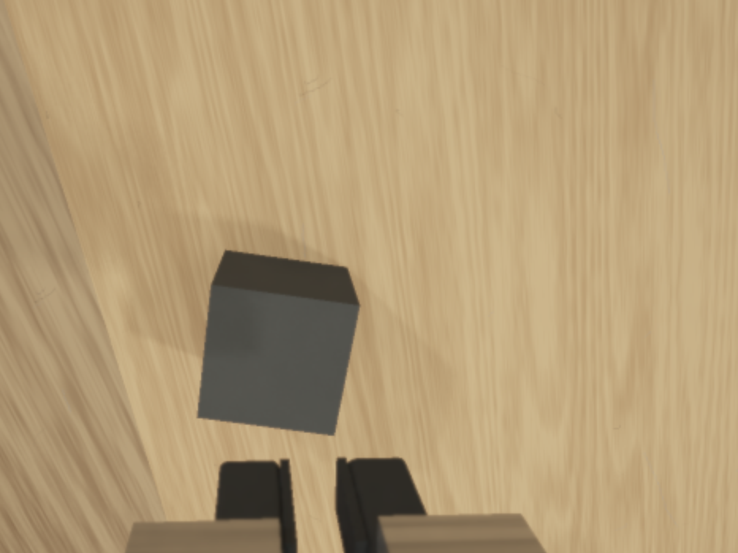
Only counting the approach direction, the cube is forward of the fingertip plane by 2 inches.
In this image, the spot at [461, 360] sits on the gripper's right.
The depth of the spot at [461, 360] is 8 inches.
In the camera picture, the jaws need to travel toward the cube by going up.
